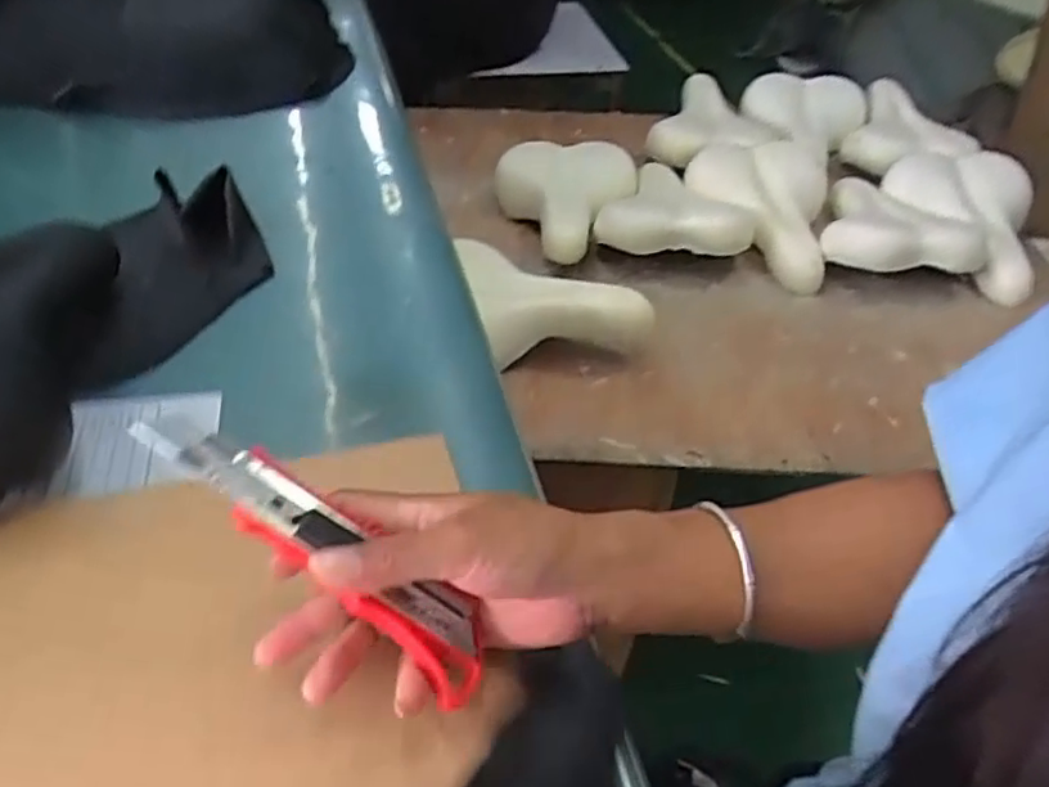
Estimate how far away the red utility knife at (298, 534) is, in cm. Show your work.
Edge pixels: (165, 417), (476, 691)
True size across the line of sight ~ 17.0 cm
Size in pixels = sqrt((476 - 165)**2 + (691 - 417)**2) = 414 px
Focal length ~ 800 px
Depth = focal length * true size / size in pixels = 800 * 17.0 / 414 = 32.9 cm
